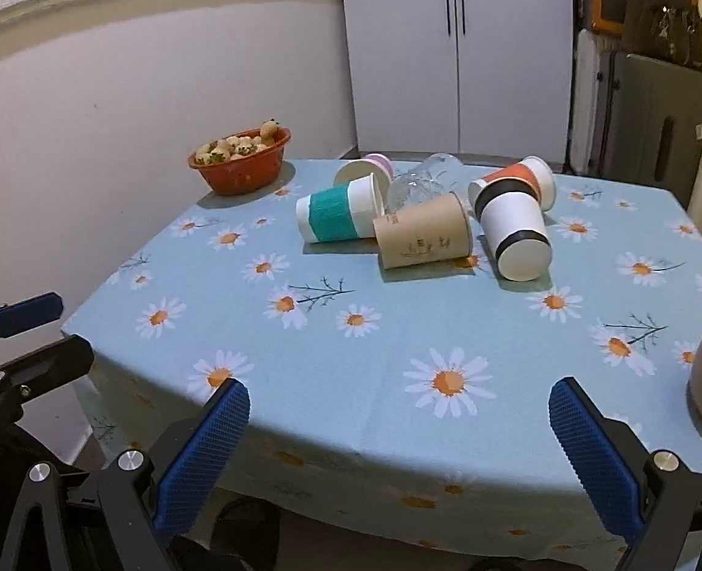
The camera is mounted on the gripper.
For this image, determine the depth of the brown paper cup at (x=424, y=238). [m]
0.343
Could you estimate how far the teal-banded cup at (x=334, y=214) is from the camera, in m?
0.396
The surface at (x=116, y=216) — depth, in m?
0.702
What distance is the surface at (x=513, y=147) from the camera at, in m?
1.502
